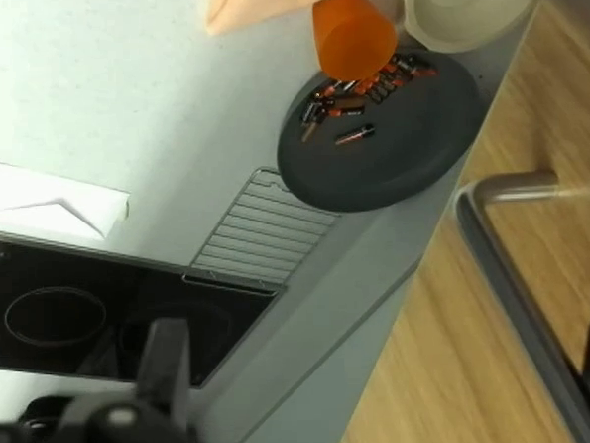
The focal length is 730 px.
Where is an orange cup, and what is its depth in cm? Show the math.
Location: (356, 40)
Edges: (316, 44), (394, 28)
Apparent span = √((394 − 316)² + (44 − 28)²) = 80 px
True span ≈ 8.1 cm
Depth = focal length × true span / apparent span = 730 × 8.1 / 80 = 73.9 cm
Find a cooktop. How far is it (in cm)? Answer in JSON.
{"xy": [75, 363], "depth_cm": 120.4}
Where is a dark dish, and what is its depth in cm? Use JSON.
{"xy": [383, 174], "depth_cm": 97.1}
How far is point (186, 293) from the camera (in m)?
1.119
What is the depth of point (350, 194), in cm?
98.5
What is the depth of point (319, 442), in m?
1.117
